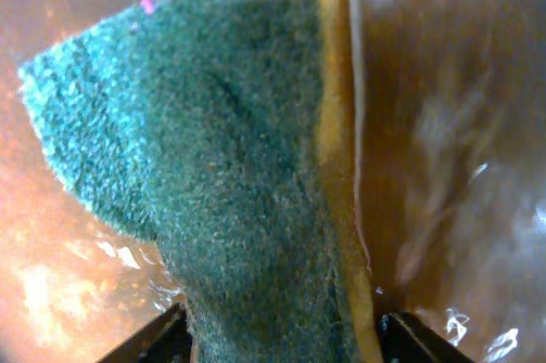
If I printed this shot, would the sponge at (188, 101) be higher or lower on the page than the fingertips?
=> higher
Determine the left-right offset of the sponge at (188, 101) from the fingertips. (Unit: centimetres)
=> left 2
